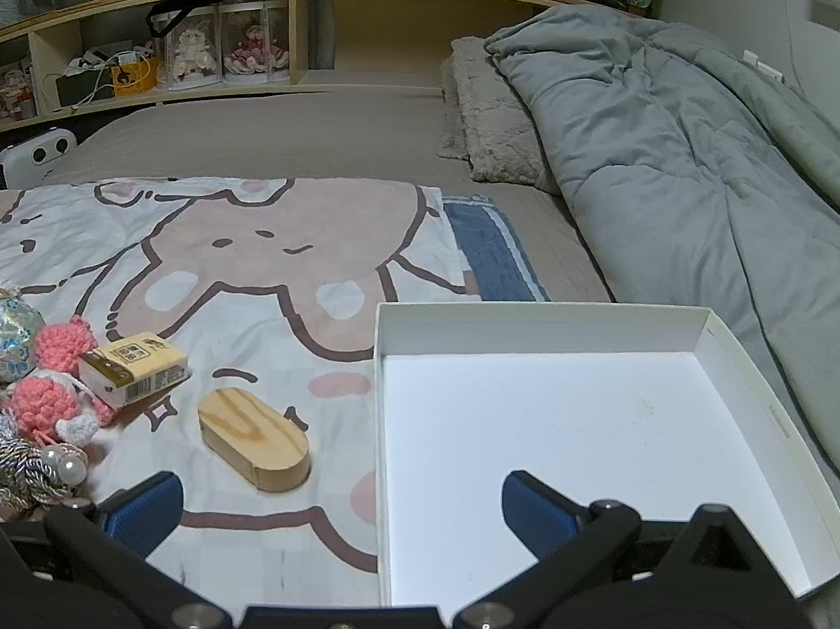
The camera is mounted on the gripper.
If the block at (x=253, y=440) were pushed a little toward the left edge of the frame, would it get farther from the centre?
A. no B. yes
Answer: B
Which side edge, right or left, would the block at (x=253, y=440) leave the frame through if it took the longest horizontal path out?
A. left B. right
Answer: B
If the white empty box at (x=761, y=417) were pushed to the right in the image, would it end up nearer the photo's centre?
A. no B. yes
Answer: A
